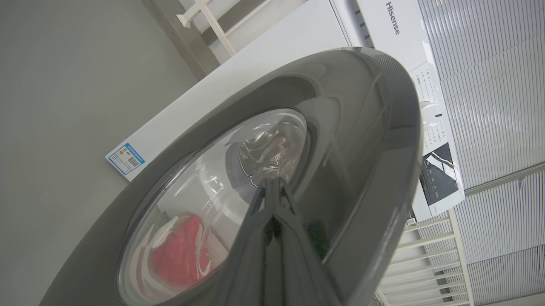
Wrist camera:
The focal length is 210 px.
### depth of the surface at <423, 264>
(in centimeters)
roughly 182.5 cm

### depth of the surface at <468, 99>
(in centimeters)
roughly 122.2 cm

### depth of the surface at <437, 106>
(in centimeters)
roughly 39.2 cm

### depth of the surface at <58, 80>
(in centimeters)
roughly 52.6 cm

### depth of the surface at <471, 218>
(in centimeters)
roughly 160.5 cm

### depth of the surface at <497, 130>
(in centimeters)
roughly 126.5 cm

